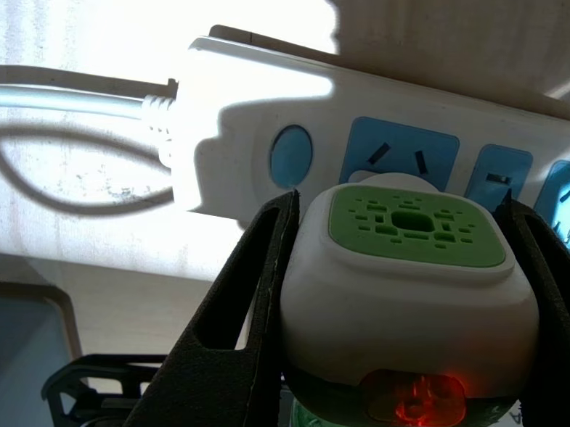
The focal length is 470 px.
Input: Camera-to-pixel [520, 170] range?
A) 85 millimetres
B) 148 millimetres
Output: B
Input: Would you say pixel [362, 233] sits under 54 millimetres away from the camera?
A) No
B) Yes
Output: A
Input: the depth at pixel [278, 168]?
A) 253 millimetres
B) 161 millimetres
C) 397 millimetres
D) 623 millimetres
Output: B
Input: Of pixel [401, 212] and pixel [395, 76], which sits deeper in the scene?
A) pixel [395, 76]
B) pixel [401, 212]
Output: A
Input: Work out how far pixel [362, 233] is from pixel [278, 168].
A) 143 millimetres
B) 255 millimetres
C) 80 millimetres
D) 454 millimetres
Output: C
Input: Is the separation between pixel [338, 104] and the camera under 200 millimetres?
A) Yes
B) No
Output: A
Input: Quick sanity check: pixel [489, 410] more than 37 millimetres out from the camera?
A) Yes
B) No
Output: A
